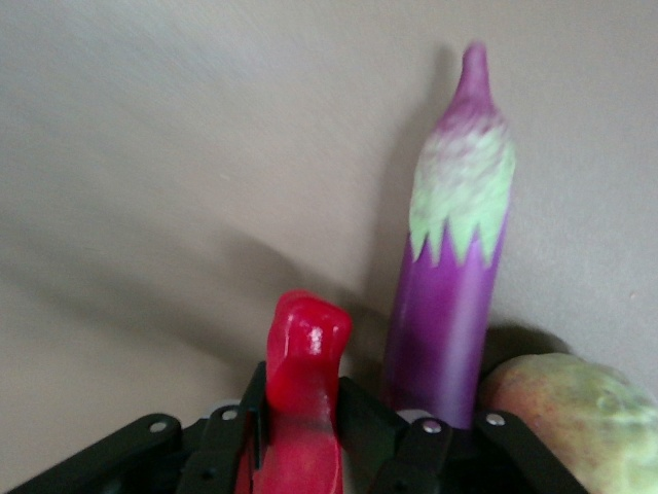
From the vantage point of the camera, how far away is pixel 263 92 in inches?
6.09

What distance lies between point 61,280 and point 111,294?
21mm

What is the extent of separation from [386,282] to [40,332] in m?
0.153

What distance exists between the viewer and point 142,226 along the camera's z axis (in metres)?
0.164

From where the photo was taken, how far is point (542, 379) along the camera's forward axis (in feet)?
0.514

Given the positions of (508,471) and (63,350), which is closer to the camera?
(508,471)

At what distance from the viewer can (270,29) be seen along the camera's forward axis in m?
0.150

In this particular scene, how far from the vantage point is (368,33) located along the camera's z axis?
152 mm

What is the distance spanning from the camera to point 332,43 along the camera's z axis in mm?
152

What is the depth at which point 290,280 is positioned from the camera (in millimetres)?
173

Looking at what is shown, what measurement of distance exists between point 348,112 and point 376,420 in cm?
11.3

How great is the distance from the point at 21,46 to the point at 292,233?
0.121m

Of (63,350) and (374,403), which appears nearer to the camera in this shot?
(374,403)

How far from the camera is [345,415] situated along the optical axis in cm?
12.4

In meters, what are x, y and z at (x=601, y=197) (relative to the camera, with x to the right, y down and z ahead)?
(0.117, -0.024, 0.172)

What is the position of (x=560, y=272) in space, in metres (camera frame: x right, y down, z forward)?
(0.104, 0.009, 0.179)

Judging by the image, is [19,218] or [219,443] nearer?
[219,443]

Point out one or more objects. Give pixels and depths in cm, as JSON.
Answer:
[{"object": "yellowish-pink fruit", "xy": [576, 412], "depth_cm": 14.4}, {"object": "eggplant", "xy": [452, 298], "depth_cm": 13.6}, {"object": "chili", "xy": [304, 360], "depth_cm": 12.5}]
